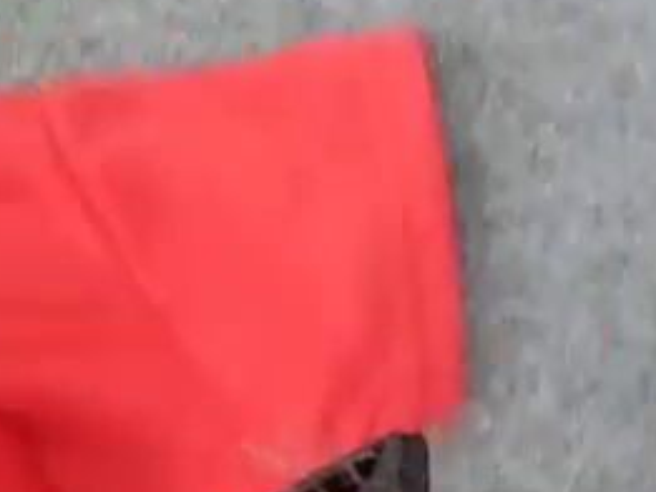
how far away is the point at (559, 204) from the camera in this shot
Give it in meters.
0.292 m.
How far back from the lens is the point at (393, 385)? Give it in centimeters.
28.0 cm.
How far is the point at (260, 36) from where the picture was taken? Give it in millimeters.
302 mm.
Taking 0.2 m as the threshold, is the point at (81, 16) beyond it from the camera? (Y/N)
Y.
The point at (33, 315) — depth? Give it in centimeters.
28.7 cm.
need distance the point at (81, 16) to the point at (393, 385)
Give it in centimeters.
12.3 cm.
